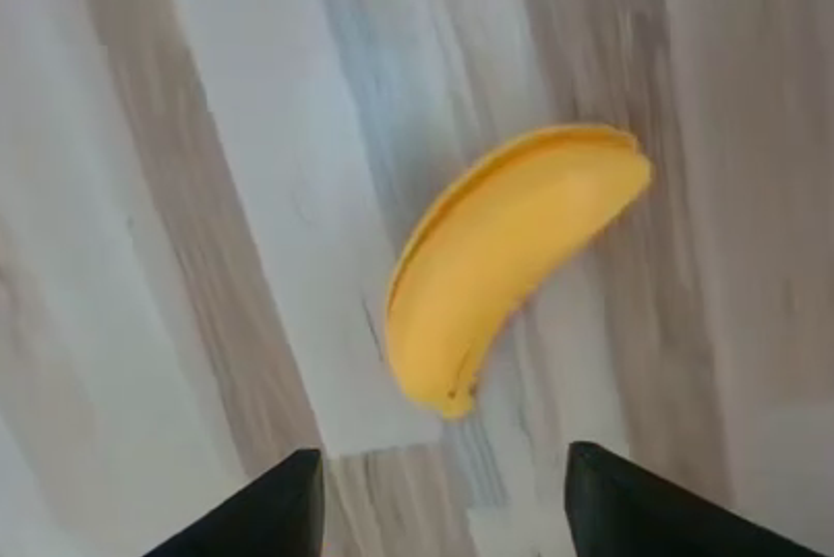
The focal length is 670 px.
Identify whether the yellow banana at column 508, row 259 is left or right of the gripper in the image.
From what I can see, right.

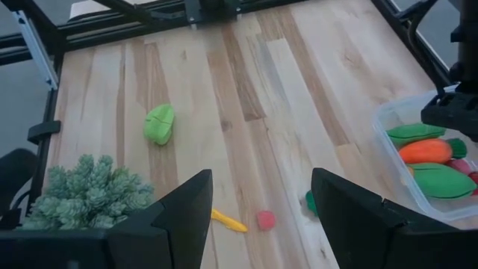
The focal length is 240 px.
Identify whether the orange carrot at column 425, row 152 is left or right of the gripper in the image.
From what I can see, right.

